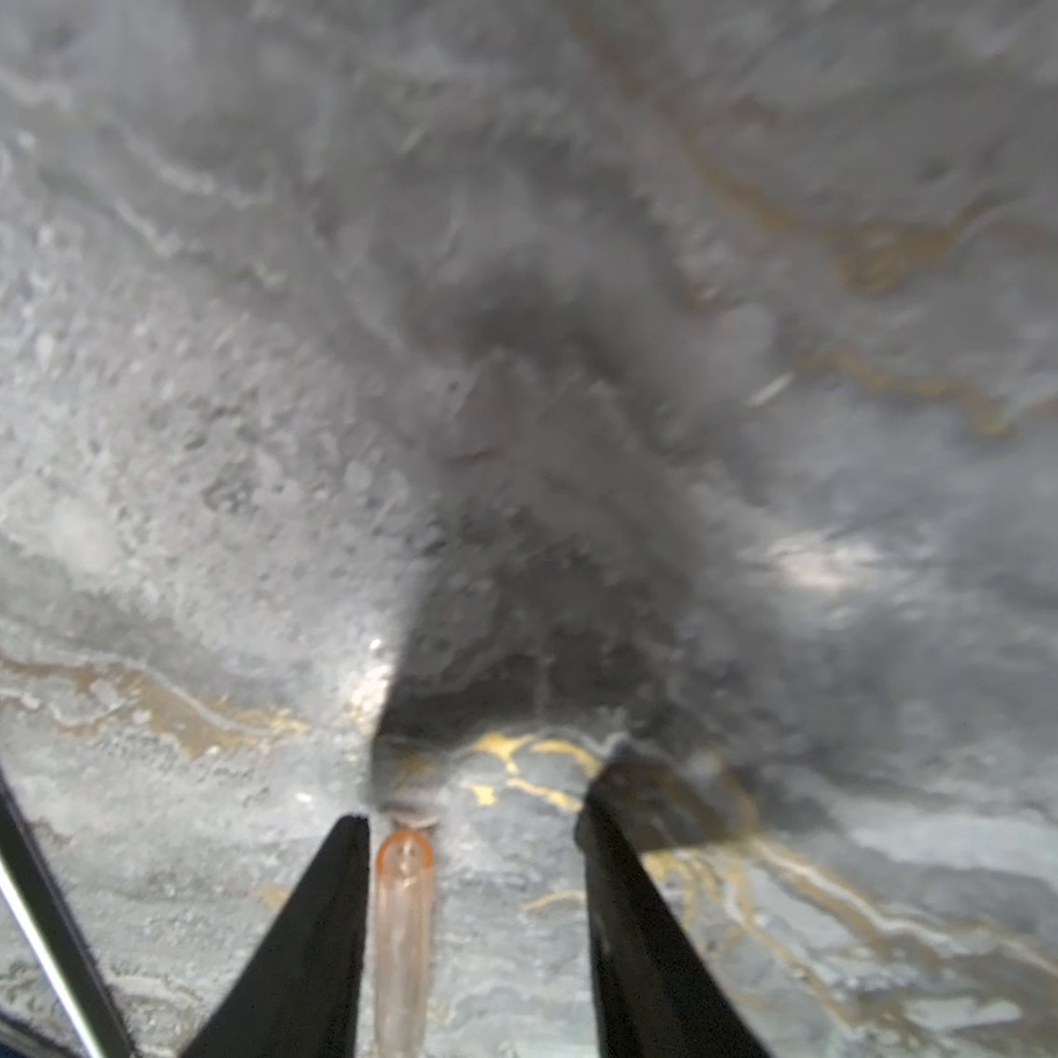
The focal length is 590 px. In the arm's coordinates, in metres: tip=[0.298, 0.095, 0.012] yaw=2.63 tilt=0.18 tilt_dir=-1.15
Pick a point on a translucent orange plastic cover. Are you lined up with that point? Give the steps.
Translucent orange plastic cover: pixel (402, 916)
Spot straight below the gripper: (491, 829)
Gap right in the image ≈ -0.017 m
Gap up in the image ≈ -0.023 m
Image right, in the arm's axes = (cos(yaw), sin(yaw)) = (cos(2.63), sin(2.63)) = (-0.872, 0.490)
Image up, in the arm's axes = (-sin(yaw), cos(yaw)) = (-0.490, -0.872)
Move = gap right · image right + gap up · image up = -0.017 · (-0.872, 0.490) + (-0.023) · (-0.490, -0.872) = (0.026, 0.012) m
New position = tip + move = (0.298, 0.095) + (0.026, 0.012) = (0.324, 0.107) m
Distance to move = √(0.026² + 0.012²) = 0.029 m
Lined up (within 0.02 m)? 0.029 ≥ 0.02, so no
